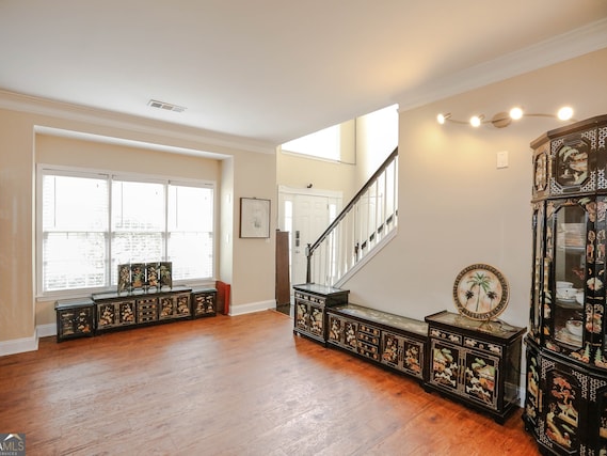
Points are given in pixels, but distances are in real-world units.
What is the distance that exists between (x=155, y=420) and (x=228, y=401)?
559 millimetres

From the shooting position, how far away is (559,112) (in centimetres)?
247

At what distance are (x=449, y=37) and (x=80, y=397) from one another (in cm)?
406

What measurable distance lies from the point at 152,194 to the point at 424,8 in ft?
14.1

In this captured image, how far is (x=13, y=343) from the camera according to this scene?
11.5 ft

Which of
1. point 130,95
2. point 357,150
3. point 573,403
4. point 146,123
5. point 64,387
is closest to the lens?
point 573,403

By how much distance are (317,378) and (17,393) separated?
101 inches

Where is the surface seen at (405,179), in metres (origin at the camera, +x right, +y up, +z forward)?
(1.09, 0.51, 3.48)

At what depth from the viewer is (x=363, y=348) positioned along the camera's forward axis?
11.3 feet

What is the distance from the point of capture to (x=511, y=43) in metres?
2.47

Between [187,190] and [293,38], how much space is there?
346 centimetres

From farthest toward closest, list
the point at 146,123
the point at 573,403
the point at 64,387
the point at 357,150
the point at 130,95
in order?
the point at 357,150 > the point at 146,123 > the point at 130,95 > the point at 64,387 > the point at 573,403

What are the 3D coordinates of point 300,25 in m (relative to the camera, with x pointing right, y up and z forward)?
(-0.02, 1.41, 2.26)

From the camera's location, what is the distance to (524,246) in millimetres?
2654

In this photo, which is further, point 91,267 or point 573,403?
point 91,267

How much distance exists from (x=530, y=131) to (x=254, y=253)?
405 cm

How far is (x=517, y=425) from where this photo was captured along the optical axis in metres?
2.41

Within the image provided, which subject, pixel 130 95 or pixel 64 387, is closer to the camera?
pixel 64 387

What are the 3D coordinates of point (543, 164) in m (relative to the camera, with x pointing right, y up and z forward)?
(1.62, 0.43, 2.23)

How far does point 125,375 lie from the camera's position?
3100 mm

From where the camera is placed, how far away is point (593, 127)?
190 centimetres

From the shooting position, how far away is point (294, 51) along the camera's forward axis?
8.54 feet

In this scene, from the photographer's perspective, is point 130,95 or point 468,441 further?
point 130,95
